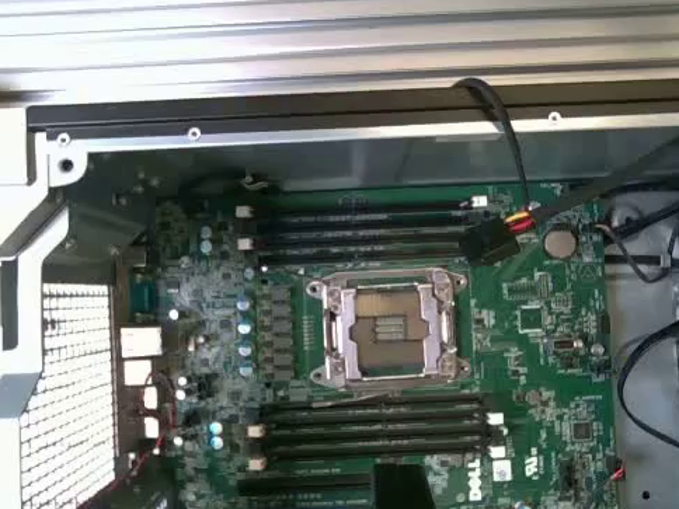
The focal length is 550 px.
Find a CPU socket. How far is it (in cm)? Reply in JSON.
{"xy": [390, 340], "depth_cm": 35.6}
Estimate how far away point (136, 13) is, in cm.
38.5
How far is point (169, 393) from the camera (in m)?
0.355
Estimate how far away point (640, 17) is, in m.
0.388
